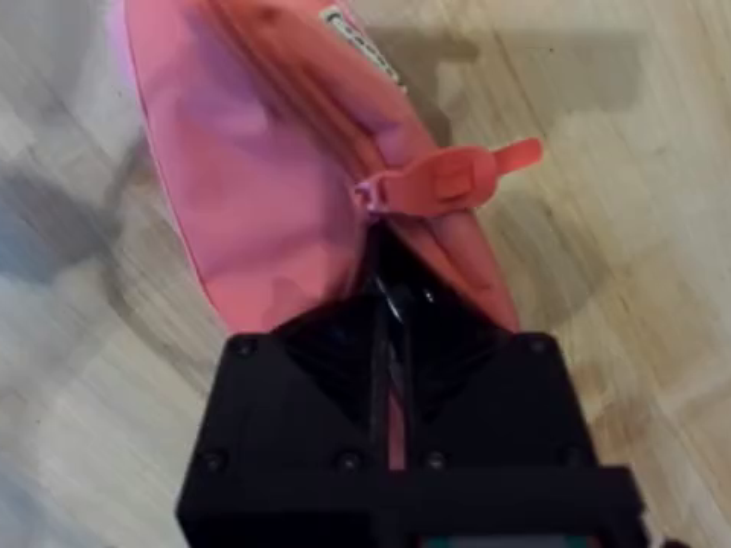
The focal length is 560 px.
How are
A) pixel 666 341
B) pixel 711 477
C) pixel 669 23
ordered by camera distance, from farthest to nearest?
pixel 711 477 > pixel 666 341 > pixel 669 23

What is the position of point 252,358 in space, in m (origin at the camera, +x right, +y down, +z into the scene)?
(-0.029, 0.022, 0.144)

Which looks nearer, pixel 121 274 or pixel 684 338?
pixel 121 274

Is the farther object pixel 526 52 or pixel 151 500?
pixel 151 500

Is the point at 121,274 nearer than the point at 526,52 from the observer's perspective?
No

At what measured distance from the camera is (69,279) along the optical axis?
246 mm

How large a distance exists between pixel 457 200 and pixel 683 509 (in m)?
0.264

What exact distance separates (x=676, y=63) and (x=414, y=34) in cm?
11.3

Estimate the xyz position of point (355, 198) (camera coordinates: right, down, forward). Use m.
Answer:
(-0.003, -0.024, 0.180)

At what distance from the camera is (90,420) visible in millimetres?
271

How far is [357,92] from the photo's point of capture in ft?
0.567

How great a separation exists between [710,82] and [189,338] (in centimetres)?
25.6

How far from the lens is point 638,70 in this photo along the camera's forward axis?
230 millimetres

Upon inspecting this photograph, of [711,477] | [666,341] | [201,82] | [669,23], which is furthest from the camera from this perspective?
[711,477]

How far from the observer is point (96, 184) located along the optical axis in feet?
0.764

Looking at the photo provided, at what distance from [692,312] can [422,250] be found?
0.575 feet

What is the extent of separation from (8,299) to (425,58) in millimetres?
206

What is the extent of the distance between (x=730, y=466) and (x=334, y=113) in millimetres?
298

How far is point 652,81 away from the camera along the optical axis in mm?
231

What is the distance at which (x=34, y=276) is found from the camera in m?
0.245

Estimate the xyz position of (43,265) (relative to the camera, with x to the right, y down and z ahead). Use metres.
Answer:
(-0.137, -0.004, 0.243)

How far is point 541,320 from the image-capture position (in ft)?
0.876

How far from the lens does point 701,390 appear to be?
0.942 ft
